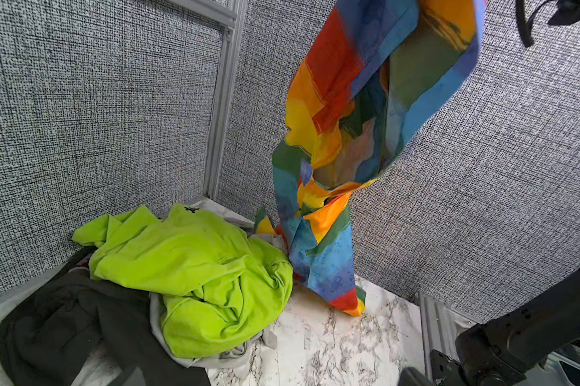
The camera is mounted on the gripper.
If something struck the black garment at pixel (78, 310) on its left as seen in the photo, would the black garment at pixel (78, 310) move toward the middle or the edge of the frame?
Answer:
the middle
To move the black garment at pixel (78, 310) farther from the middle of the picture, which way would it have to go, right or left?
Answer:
left
